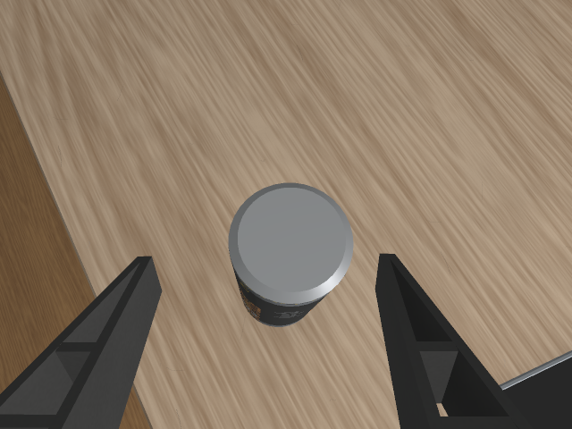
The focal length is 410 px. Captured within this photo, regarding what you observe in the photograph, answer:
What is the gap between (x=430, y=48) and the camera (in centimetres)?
37.8

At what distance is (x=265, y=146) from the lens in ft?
1.095

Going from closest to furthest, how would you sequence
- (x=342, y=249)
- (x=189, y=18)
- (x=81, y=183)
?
(x=342, y=249) < (x=81, y=183) < (x=189, y=18)

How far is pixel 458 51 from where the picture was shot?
37.9 cm

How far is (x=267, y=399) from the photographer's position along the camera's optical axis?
271 millimetres

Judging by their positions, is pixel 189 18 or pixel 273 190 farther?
pixel 189 18

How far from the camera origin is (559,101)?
0.367 m

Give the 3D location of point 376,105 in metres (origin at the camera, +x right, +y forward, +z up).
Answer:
(0.078, 0.354, 0.094)

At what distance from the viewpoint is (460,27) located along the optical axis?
388 millimetres

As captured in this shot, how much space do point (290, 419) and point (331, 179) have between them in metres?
0.176

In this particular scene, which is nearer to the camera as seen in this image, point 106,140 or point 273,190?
point 273,190

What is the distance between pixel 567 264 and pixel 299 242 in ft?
0.846

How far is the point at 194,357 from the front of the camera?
0.277 m

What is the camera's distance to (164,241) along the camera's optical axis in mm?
302

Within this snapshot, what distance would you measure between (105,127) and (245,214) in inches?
8.50

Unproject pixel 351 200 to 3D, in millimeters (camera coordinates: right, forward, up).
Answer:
(52, 322, 11)

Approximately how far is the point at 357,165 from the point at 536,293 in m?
0.165
